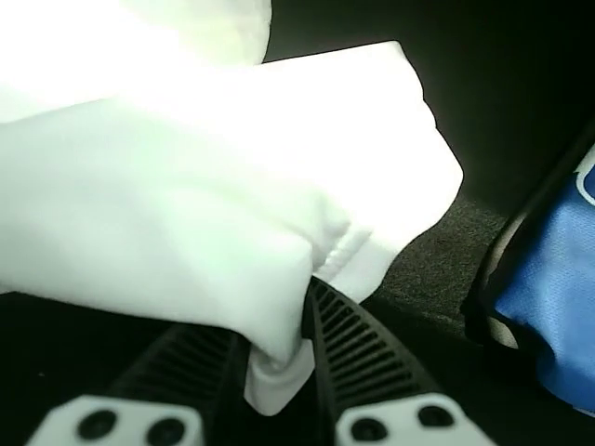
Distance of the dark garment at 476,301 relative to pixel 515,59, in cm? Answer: 12.8 centimeters.
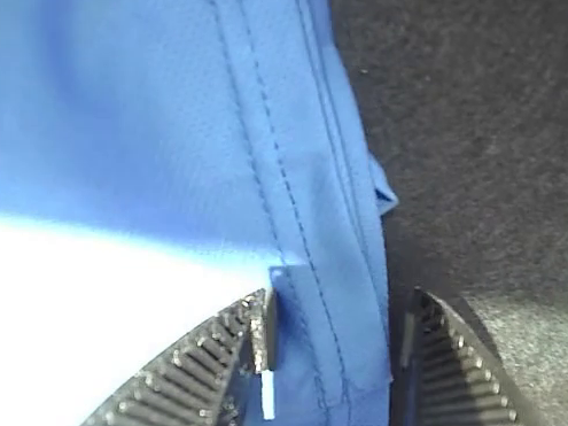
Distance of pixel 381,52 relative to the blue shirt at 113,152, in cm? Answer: 7.0 centimeters.
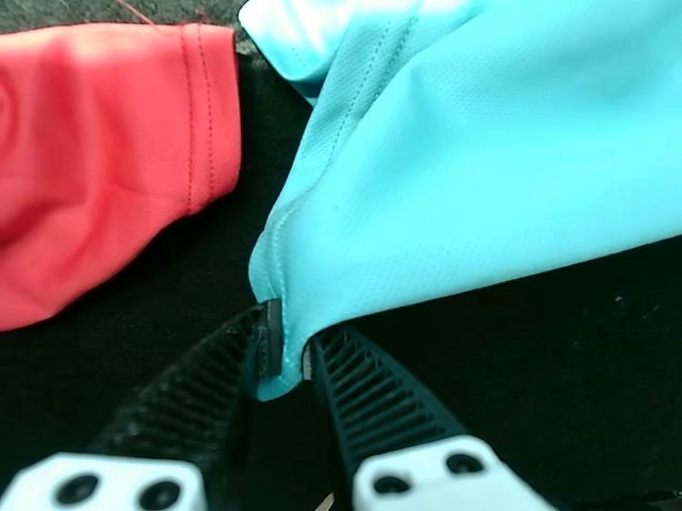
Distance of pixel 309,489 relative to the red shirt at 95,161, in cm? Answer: 18.0 centimeters.
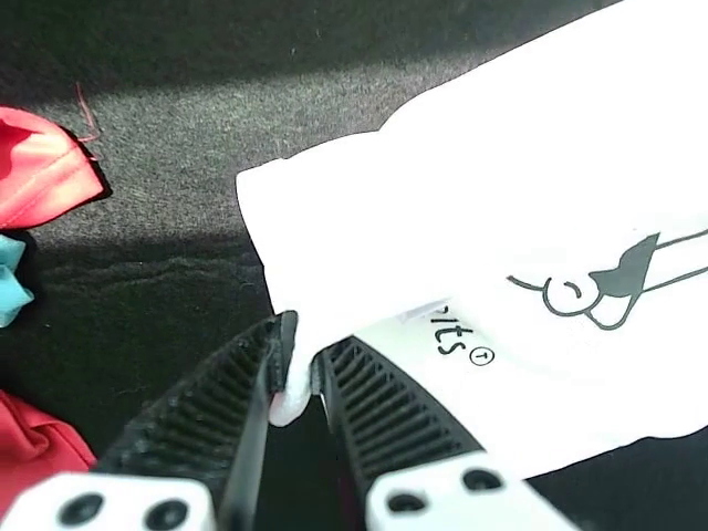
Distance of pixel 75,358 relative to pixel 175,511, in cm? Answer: 19.0 centimeters.
